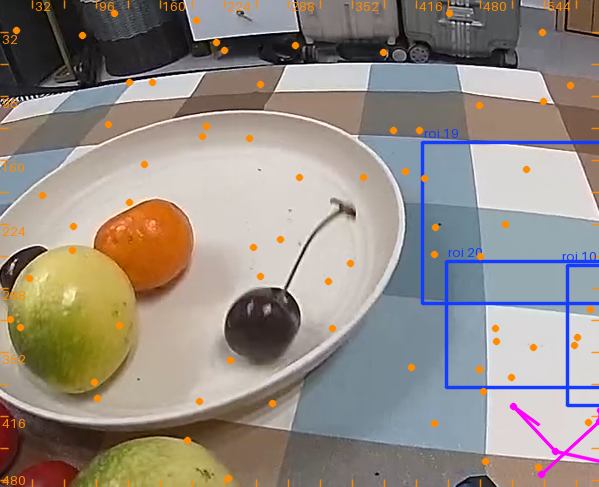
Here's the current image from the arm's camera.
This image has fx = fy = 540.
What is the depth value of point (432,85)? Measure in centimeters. 39.1 centimeters.
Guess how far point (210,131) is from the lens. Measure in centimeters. 32.2 centimeters.
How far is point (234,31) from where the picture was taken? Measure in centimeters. 210.0 centimeters.
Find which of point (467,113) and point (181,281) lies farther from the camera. Point (467,113).
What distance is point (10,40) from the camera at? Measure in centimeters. 218.3 centimeters.
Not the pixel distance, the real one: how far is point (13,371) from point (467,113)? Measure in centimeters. 31.7 centimeters.
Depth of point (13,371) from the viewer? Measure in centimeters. 20.2 centimeters.
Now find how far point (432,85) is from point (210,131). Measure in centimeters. 17.8 centimeters.
